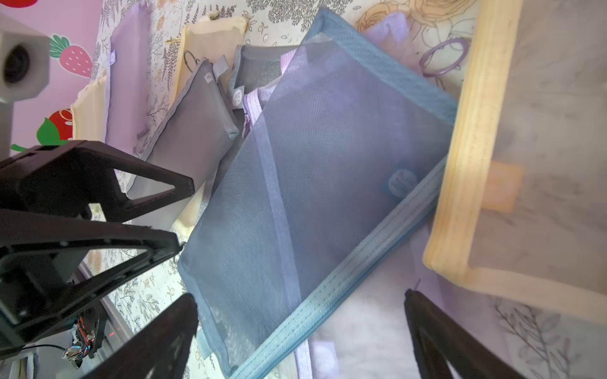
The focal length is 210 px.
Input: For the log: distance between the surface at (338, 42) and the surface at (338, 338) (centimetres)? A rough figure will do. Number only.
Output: 19
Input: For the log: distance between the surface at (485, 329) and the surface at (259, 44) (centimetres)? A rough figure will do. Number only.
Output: 26
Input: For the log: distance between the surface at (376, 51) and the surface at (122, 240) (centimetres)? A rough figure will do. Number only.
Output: 18
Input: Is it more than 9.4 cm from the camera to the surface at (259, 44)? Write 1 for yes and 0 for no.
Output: 1
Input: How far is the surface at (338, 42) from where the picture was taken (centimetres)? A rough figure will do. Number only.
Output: 14
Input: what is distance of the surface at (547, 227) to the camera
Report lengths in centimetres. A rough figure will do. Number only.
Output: 10
